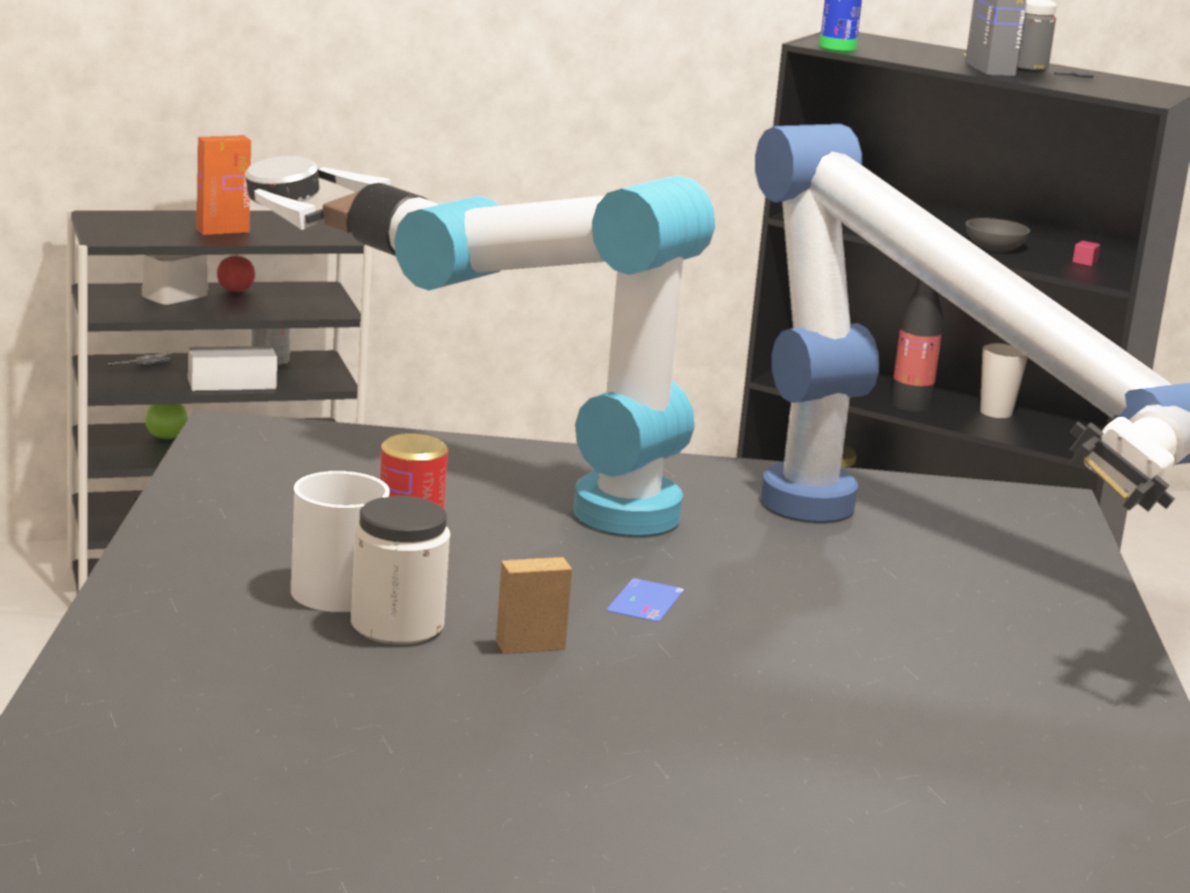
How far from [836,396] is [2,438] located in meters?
2.421

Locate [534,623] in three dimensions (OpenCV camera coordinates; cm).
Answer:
(-5.7, 16.5, 205.3)

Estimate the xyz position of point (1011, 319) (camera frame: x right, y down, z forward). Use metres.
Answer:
(0.422, -0.128, 2.242)

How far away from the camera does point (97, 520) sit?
13.692 ft

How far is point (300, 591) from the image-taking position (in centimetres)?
211.8

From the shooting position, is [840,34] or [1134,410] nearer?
[1134,410]

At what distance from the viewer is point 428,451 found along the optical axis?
218.8 centimetres

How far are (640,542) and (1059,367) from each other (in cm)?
47.0

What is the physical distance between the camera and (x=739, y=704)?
1997mm

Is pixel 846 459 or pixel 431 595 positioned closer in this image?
pixel 431 595

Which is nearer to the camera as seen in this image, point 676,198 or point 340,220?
point 676,198

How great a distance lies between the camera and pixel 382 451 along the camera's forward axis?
2.198 metres

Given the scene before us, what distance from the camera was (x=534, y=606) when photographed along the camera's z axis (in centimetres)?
204.7

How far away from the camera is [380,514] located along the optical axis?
203.8cm

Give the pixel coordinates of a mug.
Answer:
(328, 536)

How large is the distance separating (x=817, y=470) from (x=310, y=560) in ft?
2.005

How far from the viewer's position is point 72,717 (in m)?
1.874

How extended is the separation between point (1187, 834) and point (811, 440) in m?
0.706
